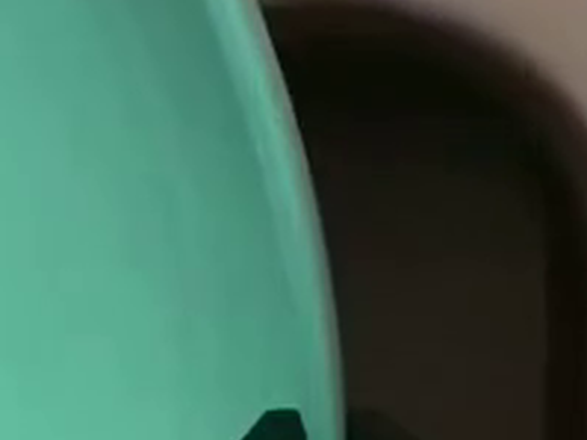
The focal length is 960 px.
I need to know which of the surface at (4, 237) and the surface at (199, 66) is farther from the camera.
surface at (4, 237)

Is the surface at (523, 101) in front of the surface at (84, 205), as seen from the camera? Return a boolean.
false

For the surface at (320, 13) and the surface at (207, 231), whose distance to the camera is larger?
surface at (320, 13)

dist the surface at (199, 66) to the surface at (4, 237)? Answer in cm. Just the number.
5.0

